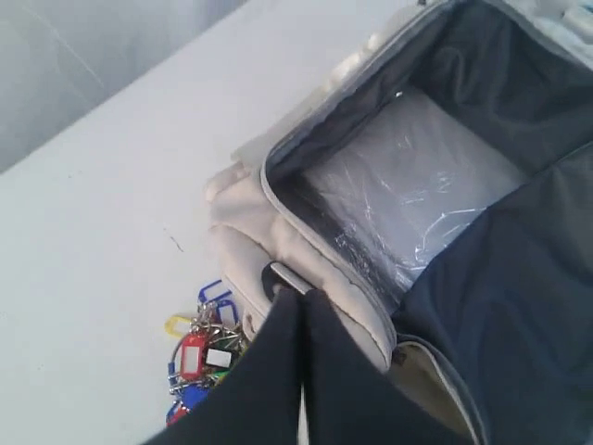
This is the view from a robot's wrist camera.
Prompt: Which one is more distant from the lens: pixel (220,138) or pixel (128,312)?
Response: Pixel (220,138)

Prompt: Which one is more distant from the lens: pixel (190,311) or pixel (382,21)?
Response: Pixel (382,21)

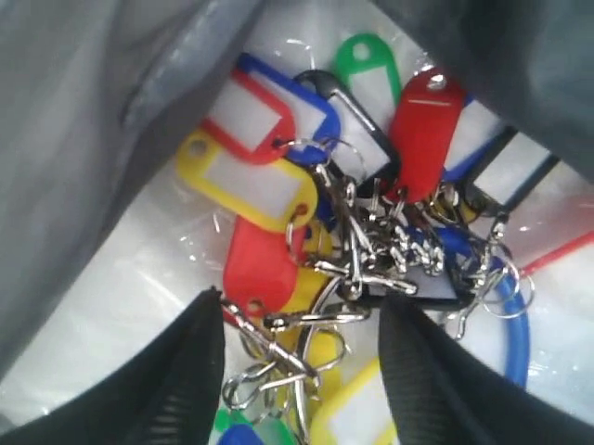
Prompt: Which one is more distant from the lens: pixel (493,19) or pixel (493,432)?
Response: Pixel (493,19)

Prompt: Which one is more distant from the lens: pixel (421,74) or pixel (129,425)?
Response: Pixel (421,74)

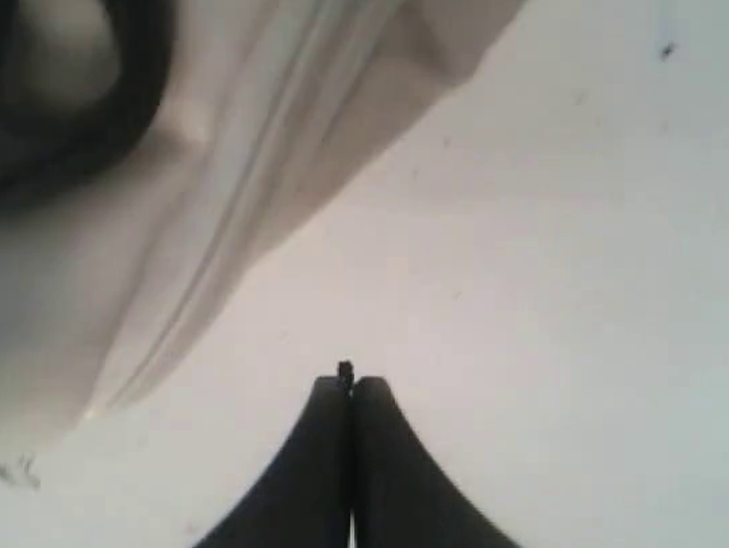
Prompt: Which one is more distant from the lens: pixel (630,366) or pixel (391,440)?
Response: Pixel (630,366)

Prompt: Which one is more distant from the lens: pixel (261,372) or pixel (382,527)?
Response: Pixel (261,372)

